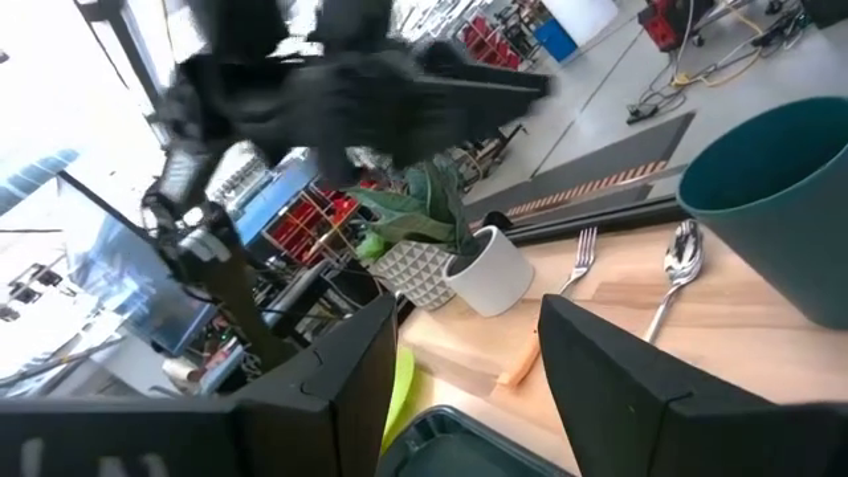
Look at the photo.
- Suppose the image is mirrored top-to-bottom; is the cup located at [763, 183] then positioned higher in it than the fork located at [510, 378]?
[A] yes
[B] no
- B
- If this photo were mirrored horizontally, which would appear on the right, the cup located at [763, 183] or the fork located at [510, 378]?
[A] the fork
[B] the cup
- A
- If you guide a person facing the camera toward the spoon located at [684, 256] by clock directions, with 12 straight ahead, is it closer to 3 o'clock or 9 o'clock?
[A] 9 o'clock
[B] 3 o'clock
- A
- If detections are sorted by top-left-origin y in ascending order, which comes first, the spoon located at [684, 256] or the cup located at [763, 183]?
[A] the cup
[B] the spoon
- A
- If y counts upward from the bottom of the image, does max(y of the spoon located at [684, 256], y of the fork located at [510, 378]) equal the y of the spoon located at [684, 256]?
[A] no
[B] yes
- B
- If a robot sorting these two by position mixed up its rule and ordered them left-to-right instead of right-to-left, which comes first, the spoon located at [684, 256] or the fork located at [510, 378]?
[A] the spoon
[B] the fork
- B
